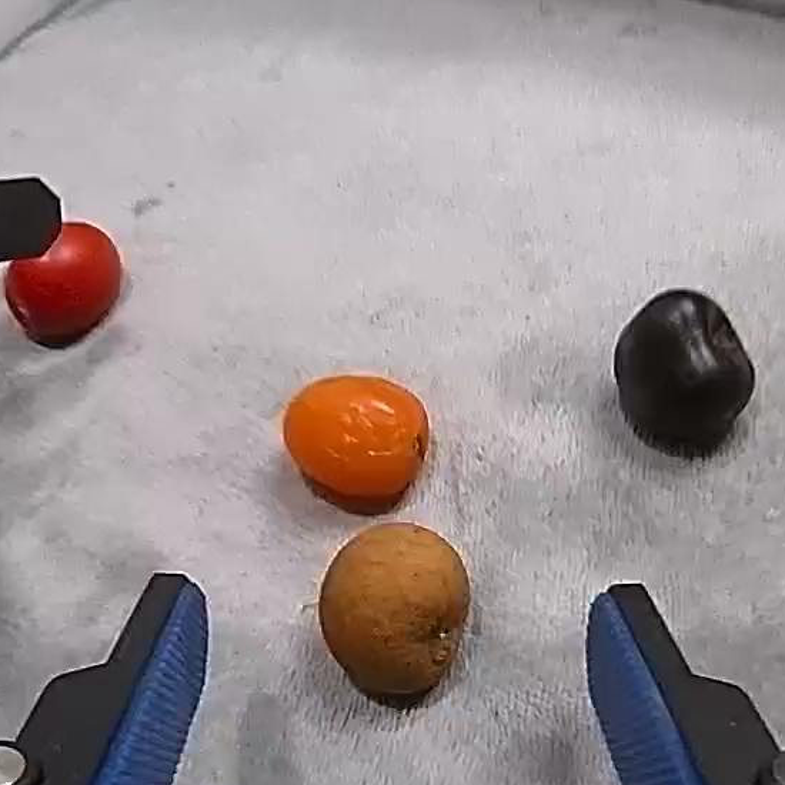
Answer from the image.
If you stood facing the lens, would the tiny orange fruit @ (x=354, y=437) be on your right compared to the dark round fruit @ (x=680, y=360)?
yes
If someone blew on the dark round fruit @ (x=680, y=360) from the side facing the middle of the photo, which way would it drift in the image, left or right?
right
